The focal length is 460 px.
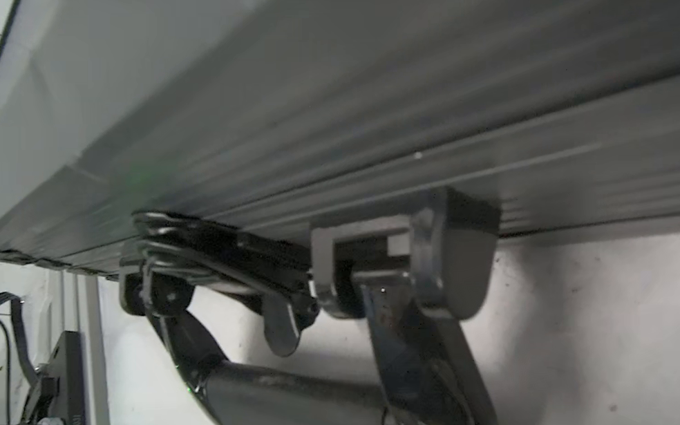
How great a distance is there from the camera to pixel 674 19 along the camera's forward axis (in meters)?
0.036

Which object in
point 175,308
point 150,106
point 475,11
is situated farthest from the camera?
point 175,308

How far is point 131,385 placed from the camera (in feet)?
0.971

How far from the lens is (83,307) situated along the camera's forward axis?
394 millimetres

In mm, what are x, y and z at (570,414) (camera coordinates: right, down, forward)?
(50, 41, 93)

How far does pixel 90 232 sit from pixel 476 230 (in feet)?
0.404

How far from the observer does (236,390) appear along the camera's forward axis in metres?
0.155

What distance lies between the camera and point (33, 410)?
1.182ft

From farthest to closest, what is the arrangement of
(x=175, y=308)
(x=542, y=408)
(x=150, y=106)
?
(x=175, y=308), (x=542, y=408), (x=150, y=106)

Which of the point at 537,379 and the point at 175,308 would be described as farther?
the point at 175,308

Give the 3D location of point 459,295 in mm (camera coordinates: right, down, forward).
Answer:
(20, 13, 74)

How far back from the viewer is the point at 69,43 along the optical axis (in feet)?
0.272

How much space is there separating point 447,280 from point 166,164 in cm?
5.3

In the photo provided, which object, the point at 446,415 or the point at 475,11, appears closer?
the point at 475,11

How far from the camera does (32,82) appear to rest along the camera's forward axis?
9.8 centimetres

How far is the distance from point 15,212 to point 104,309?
0.852ft

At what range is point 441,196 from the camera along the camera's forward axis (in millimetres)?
75

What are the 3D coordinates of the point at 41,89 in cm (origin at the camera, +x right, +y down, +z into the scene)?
(-5.2, -2.0, 9.6)

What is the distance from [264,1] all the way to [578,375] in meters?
0.091

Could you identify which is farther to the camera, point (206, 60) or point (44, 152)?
point (44, 152)

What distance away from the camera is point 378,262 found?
0.088 metres

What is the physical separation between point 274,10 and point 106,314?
1.211ft
